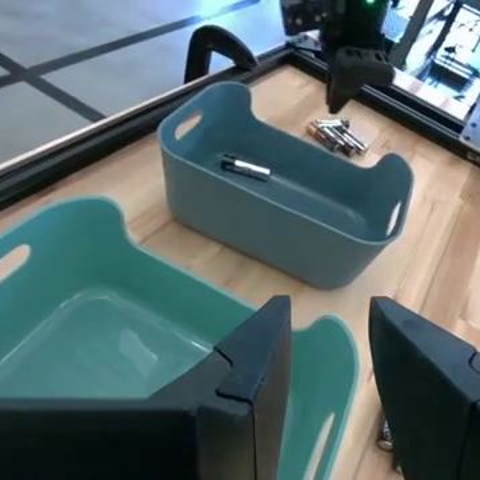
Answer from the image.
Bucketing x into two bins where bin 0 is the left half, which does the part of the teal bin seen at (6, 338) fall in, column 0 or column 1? column 0
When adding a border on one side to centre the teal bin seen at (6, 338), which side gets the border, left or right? left
